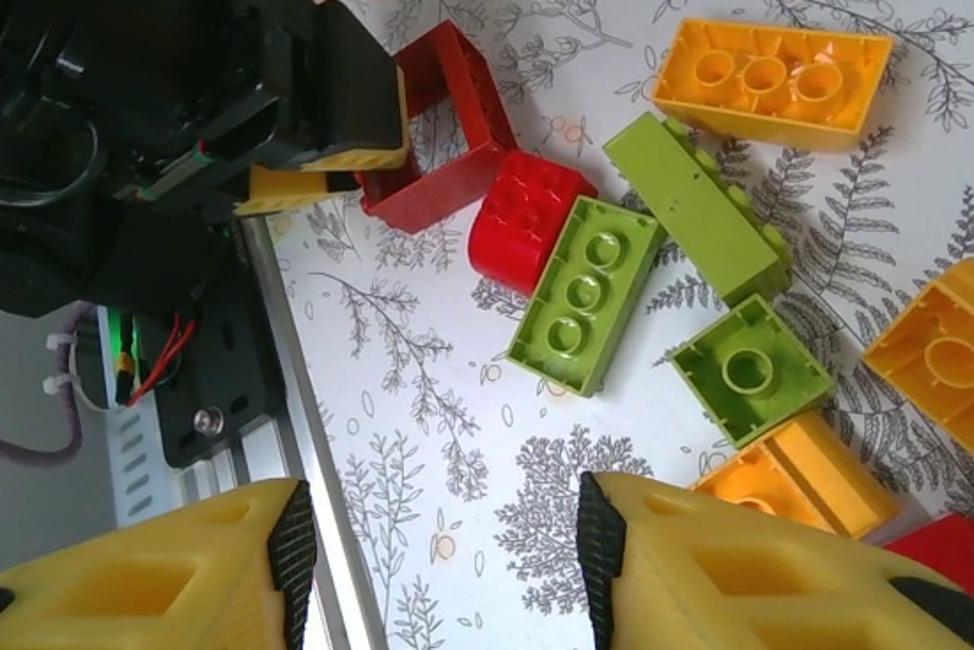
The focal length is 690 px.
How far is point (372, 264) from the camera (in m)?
0.304
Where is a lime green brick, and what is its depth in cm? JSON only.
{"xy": [748, 369], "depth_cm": 19.8}
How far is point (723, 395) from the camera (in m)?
0.199
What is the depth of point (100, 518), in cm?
35.0
